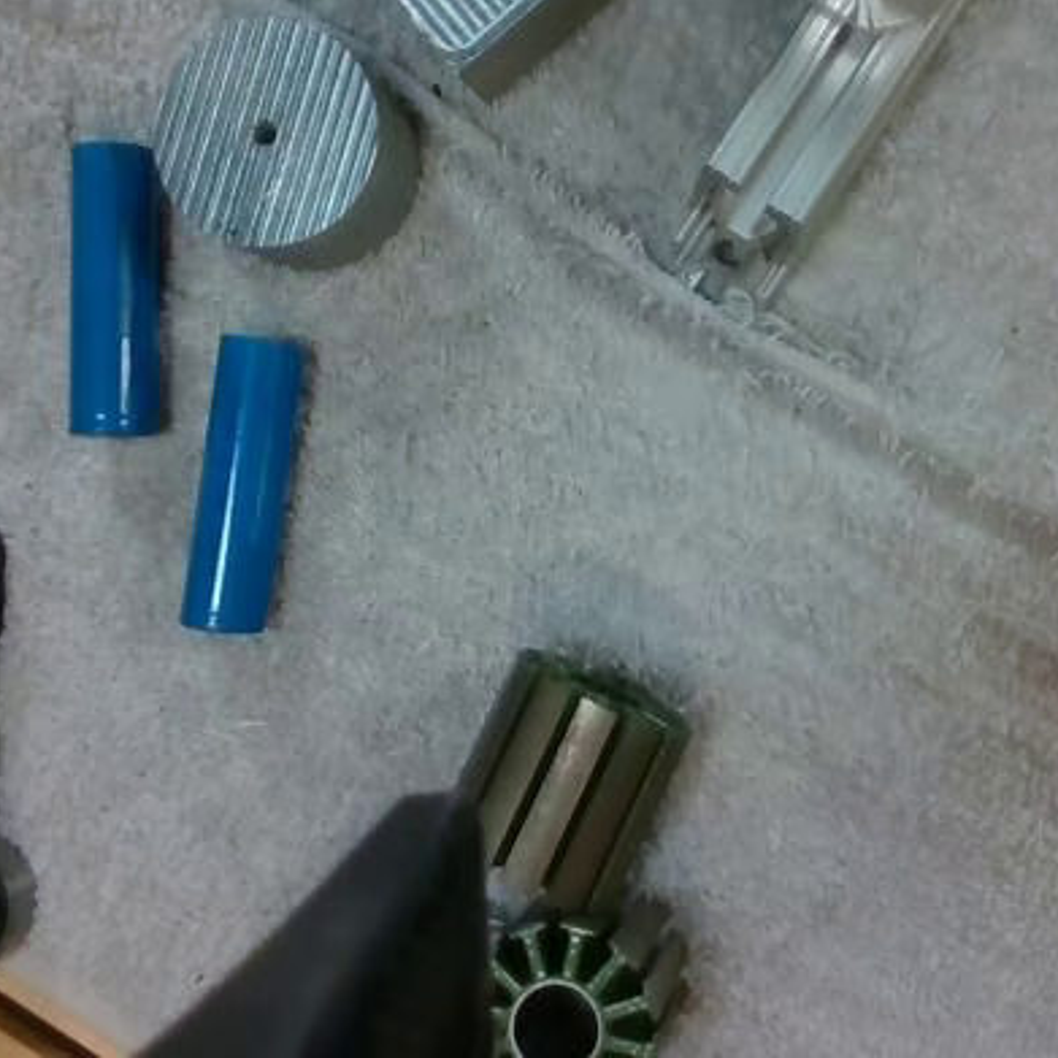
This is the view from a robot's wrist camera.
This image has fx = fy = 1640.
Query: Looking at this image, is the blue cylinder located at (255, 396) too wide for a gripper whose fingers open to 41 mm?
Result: no
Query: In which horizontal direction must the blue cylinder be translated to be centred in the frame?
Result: right
